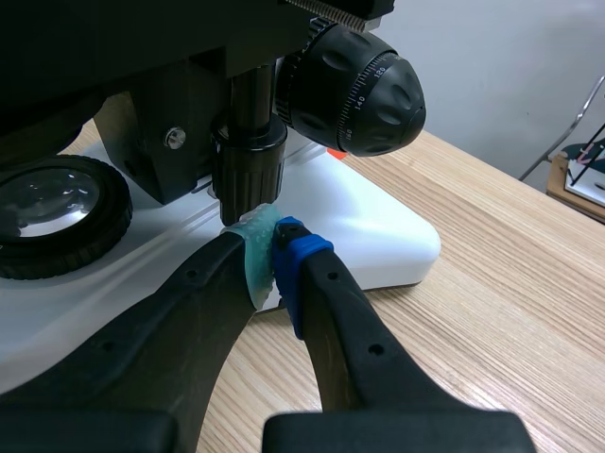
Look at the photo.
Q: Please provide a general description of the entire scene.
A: A gripper with black fingers, one tipped in teal material and the other wrapped with a blue band, reaches toward a black and white instrument resembling a microscope. The instrument has several black knobs and a round lens, and it rests on a light wood-grain surface. A pale wall and part of another piece of furniture are visible in the background.
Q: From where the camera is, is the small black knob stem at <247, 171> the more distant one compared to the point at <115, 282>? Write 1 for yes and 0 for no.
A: 0
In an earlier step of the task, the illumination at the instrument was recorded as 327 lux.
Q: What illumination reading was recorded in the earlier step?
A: 327 lux
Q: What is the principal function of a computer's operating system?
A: An operating system manages the computer's hardware and provides services to the programs that run on it.
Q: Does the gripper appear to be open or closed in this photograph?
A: The gripper appears to be closed or very nearly closed, as its fingertips are brought together.
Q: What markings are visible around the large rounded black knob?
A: The knob bears a ring of fine white graduation lines with white numerals.
